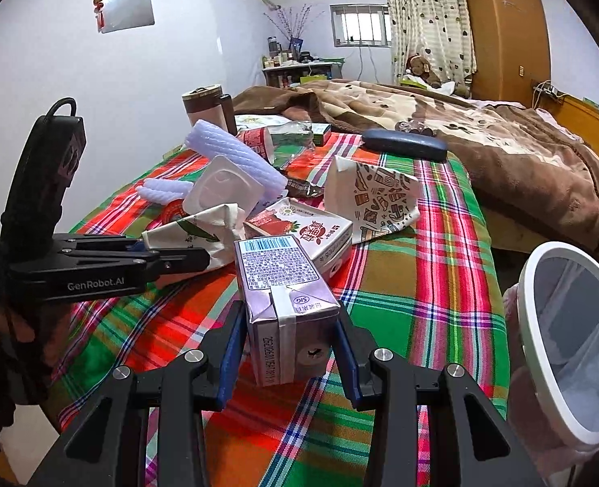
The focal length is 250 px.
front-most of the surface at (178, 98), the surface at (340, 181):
The surface at (340, 181).
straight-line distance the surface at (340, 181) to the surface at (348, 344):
15 centimeters.
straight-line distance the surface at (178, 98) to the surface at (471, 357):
175 centimeters.
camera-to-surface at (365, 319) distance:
15 centimeters.
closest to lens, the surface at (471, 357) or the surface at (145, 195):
The surface at (471, 357).
